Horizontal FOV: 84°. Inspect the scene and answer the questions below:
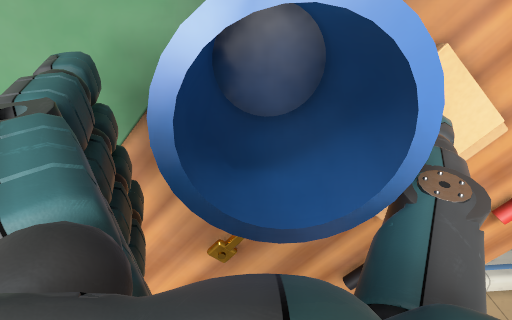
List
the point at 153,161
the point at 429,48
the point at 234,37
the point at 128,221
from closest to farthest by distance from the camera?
the point at 429,48 → the point at 128,221 → the point at 234,37 → the point at 153,161

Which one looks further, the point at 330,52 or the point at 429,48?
the point at 330,52

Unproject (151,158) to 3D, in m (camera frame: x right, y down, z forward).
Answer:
(-0.090, -0.001, 0.248)

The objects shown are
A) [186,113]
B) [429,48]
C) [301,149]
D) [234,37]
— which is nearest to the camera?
[429,48]

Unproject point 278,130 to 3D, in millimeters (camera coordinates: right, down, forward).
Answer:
(16, -20, 198)

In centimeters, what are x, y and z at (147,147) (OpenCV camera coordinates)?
(-9.2, -1.1, 24.3)

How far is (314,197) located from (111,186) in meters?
0.09

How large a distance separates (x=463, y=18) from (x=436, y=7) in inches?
0.88

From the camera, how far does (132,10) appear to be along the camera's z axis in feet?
0.61

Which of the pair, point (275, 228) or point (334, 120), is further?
point (334, 120)

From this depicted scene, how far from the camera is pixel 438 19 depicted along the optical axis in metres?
0.20

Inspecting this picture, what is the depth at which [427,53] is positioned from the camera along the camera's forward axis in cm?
8.3

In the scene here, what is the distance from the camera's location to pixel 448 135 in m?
0.15

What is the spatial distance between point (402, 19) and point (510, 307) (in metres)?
0.75

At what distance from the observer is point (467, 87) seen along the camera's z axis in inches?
8.43

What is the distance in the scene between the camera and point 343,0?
0.07 m

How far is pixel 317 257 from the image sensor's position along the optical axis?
1.038ft

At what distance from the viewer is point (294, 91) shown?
212 mm

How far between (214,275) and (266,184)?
0.23 metres

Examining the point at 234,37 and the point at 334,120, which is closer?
the point at 334,120

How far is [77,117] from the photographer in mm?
106

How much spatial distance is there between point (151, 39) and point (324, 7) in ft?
0.44

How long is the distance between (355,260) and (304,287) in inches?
12.48
